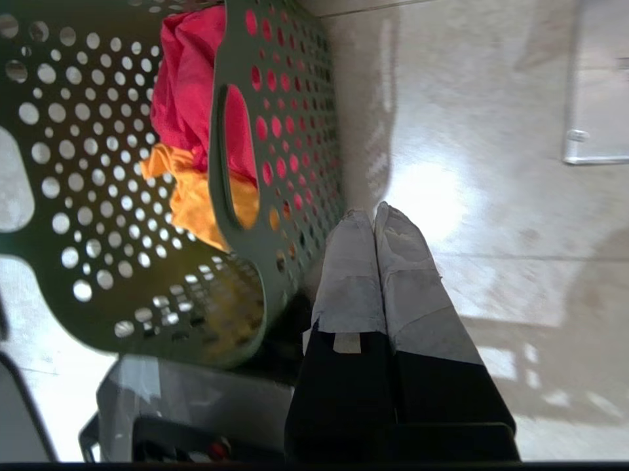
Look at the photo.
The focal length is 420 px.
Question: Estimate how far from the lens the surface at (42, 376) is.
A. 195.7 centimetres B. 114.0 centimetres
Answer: B

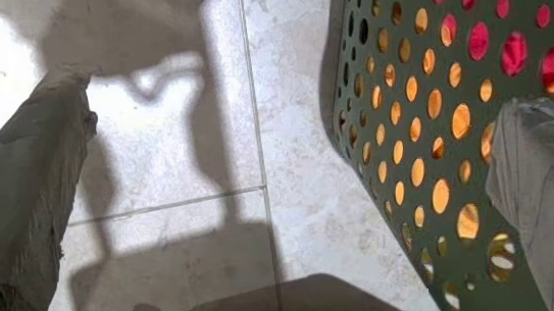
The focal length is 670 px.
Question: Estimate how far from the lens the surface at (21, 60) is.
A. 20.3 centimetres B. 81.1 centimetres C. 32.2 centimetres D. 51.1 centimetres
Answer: D

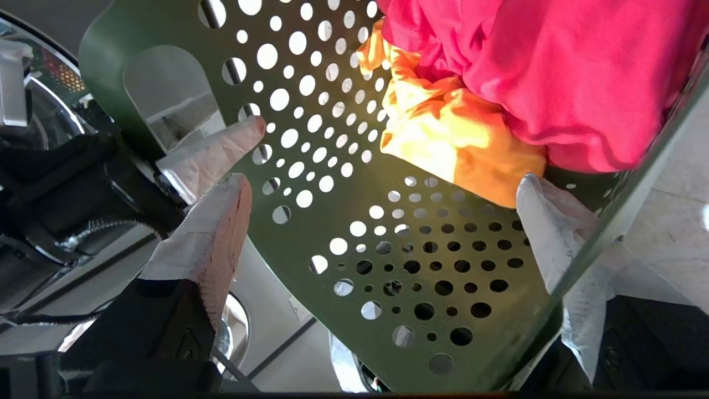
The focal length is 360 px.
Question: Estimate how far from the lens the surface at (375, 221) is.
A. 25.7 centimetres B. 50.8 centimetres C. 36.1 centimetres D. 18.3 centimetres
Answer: C

